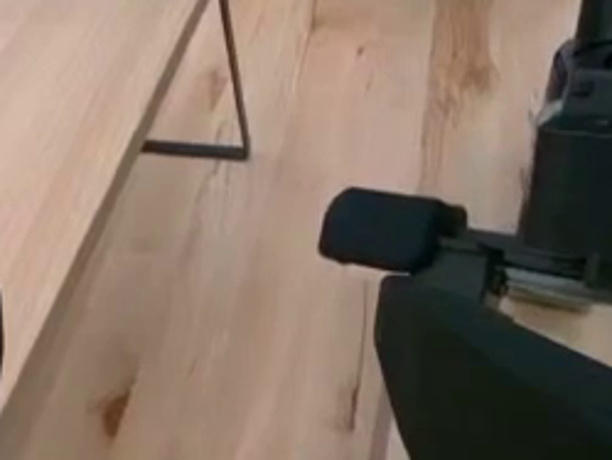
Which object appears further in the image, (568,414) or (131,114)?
(131,114)

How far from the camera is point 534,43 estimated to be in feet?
1.960

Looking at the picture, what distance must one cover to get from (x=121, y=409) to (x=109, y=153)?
0.153 meters

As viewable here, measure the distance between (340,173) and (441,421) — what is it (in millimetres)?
430

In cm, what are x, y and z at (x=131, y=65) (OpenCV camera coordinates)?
(-8.3, -7.9, 37.1)

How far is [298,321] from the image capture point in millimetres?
450

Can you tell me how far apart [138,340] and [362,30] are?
30.9 centimetres

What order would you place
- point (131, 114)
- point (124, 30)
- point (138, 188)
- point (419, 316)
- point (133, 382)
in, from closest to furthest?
point (419, 316)
point (131, 114)
point (124, 30)
point (133, 382)
point (138, 188)

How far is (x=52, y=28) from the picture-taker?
15.68 inches

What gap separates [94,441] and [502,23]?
1.367 feet

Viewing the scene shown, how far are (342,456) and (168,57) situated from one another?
0.680 ft

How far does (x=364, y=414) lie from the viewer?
412 mm

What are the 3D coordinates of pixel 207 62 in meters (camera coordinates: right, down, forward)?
(-0.076, -0.129, 0.608)

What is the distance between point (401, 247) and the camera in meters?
0.277

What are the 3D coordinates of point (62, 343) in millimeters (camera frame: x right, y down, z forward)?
(-139, 65, 442)

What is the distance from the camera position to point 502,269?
28.5cm

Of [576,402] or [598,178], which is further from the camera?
[598,178]

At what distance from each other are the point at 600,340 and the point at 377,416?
117 mm

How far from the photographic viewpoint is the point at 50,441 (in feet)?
1.317

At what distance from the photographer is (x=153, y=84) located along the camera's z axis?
1.180 feet

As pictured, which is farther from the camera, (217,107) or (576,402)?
(217,107)

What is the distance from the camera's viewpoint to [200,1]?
40.6 centimetres

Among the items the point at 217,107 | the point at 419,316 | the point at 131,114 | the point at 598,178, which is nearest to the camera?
the point at 419,316
